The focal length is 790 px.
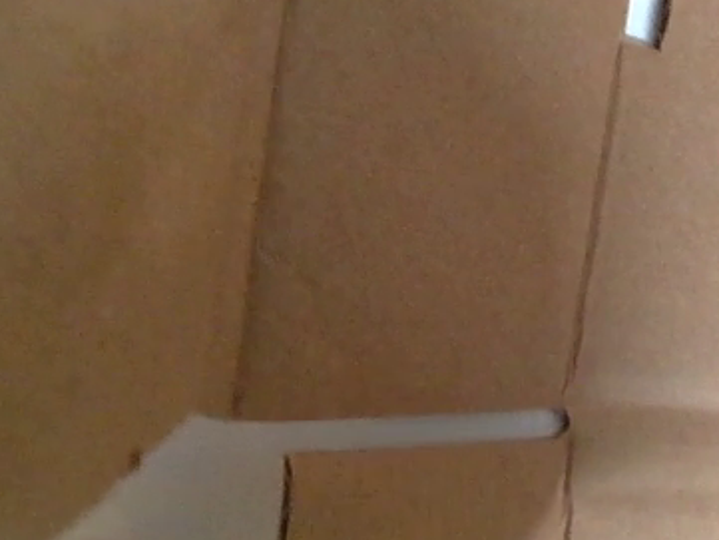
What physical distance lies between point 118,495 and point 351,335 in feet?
0.10

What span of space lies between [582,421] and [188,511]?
0.176 feet

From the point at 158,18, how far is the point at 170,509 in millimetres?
55

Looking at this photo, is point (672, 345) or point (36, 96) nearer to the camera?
point (36, 96)

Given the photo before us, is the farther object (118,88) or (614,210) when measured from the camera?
(614,210)

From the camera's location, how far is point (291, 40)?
88 millimetres

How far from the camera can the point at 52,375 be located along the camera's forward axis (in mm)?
81

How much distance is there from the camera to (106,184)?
0.08 m

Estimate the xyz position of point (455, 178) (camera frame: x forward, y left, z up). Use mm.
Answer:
(97, -12, 11)

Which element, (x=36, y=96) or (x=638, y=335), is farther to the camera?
(x=638, y=335)

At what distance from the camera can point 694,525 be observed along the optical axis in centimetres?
11.6

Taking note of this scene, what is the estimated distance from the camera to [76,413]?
81mm

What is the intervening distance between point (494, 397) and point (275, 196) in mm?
39

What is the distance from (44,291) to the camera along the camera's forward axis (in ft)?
0.26

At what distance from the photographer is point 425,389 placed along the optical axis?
9.8cm

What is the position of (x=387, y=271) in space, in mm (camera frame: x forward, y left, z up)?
(94, -3, 0)

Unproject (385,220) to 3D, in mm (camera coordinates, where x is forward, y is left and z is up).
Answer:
(94, -3, 6)

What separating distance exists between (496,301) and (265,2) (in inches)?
1.76

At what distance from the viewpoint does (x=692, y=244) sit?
0.11 meters

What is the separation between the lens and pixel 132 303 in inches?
3.21

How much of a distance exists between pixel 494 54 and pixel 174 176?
0.04 meters
